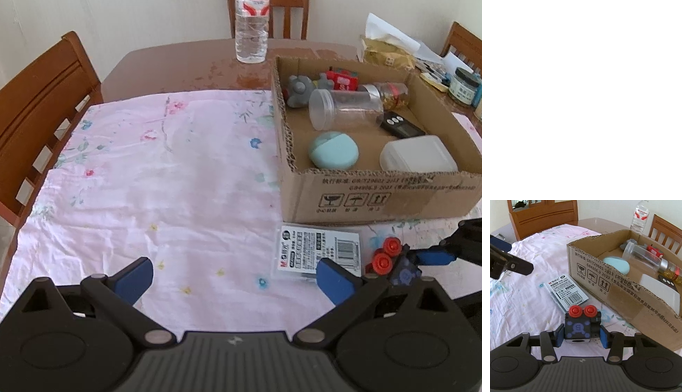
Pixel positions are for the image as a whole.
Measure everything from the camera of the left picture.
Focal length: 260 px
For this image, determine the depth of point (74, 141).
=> 33.6 centimeters
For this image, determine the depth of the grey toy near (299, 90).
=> 31.3 centimeters
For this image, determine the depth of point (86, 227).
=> 24.2 centimeters
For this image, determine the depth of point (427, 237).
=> 22.9 centimeters
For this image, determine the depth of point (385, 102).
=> 32.0 centimeters
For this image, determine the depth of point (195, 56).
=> 50.4 centimeters
